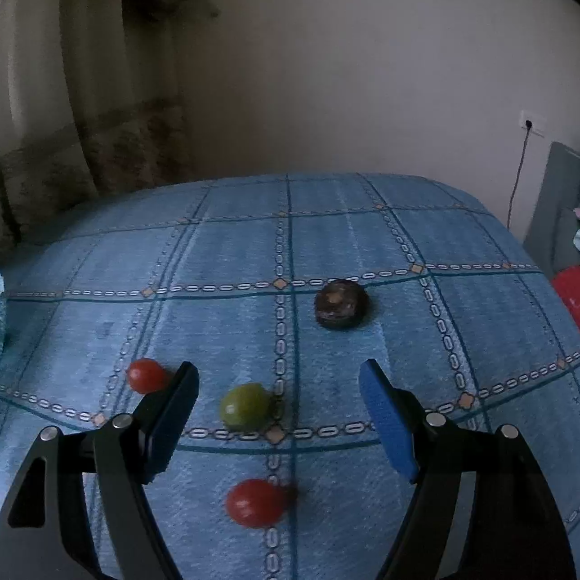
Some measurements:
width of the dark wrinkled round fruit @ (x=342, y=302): 4.0 centimeters
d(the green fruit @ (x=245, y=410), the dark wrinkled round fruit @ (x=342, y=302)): 10.0 centimeters
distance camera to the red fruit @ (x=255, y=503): 10.3 centimeters
